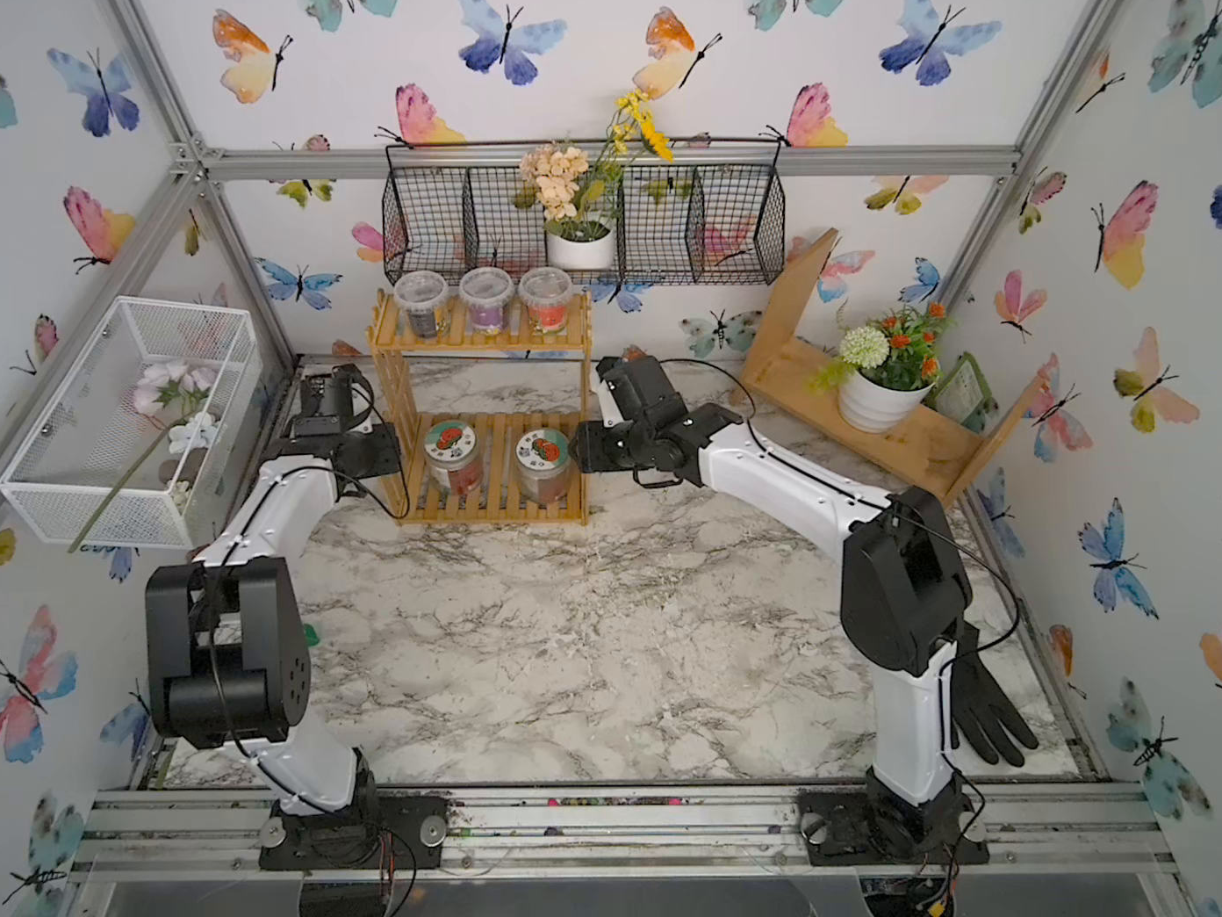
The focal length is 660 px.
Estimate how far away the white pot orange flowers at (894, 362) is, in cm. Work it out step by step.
Edge pixels: (859, 327), (928, 397)
True size: about 14.0 cm
Apparent size = sqrt((928 - 859)^2 + (397 - 327)^2) = 98 px
Depth = focal length * true size / apparent size = 660 * 14.0 / 98 = 94.3 cm
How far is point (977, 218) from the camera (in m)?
1.035
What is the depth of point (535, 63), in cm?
88.0
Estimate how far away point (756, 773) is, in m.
0.799
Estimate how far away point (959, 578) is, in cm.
54.6
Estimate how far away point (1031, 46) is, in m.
0.850
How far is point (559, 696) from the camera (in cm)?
85.5
